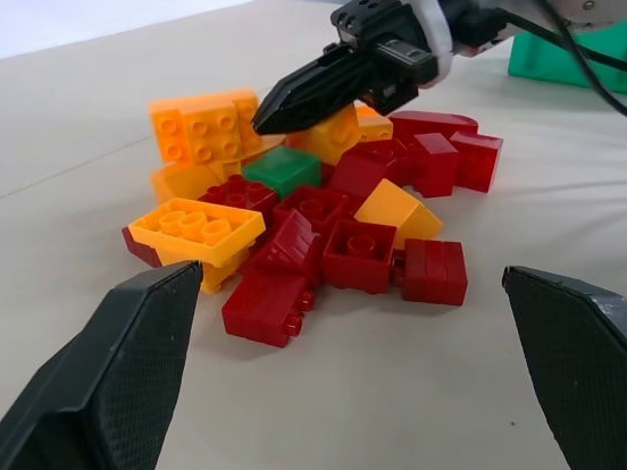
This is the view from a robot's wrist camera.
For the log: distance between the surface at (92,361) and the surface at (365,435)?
106 mm

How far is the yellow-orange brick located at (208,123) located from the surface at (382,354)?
147 mm

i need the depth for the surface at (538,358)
88 mm

